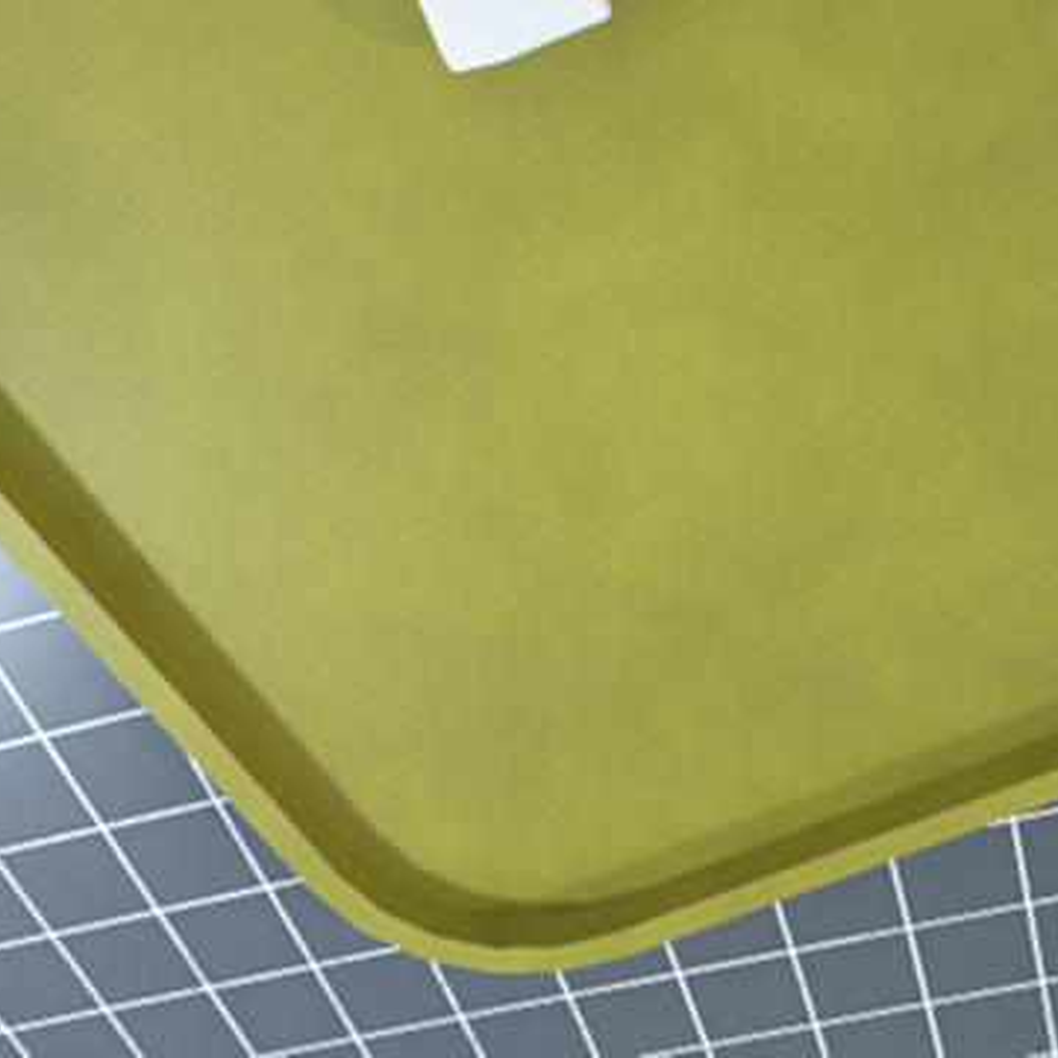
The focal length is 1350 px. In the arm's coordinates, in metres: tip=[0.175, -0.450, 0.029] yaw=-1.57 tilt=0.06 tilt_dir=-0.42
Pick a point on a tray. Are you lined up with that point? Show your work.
Tray: at (653, 395)
Where the gripper would land: (581, 362)
Error right in the picture ≈ 0.011 m
Error up in the picture ≈ -0.006 m
Picture right, in the arm's axes = (cos(yaw), sin(yaw)) = (cos(-1.57), sin(-1.57)) = (0.001, -1.000)
Picture up, in the arm's axes = (-sin(yaw), cos(yaw)) = (1.000, 0.001)
Move = error right · picture right + error up · picture up = 0.011 · (0.001, -1.000) + (-0.006) · (1.000, 0.001) = (-0.006, -0.011) m
Target = tip + move = (0.175, -0.450) + (-0.006, -0.011) = (0.169, -0.461) m
Distance to move = √((-0.006)² + (-0.011)²) = 0.013 m
Lined up (within 0.02 m)? 0.013 < 0.02, so yes
